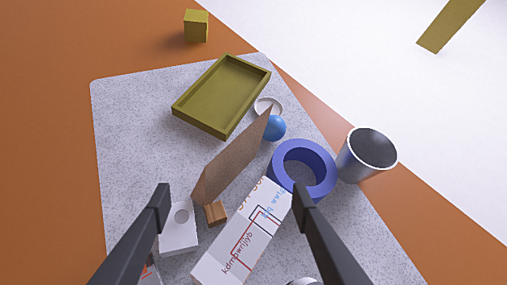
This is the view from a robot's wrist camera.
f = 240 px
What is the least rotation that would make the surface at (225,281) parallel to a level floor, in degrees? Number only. 0
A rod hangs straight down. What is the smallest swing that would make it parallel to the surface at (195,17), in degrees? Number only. 89
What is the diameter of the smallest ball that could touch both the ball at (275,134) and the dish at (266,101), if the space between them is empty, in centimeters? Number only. 1.4
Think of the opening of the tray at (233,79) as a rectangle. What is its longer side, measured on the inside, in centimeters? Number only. 20.3
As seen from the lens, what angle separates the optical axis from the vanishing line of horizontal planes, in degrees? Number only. 55
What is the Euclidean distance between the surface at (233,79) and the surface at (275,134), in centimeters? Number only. 19.7
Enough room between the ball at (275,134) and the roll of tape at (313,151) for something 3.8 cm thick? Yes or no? no
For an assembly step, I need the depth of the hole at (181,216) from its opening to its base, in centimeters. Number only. 0.5
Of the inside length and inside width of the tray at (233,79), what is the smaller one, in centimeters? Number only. 11.3
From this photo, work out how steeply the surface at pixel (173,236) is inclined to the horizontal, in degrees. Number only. 0
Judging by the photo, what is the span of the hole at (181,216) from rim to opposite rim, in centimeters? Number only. 2.2
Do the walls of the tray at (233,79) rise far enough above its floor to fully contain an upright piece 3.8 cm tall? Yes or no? no
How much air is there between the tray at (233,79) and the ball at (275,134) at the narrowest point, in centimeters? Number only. 4.2
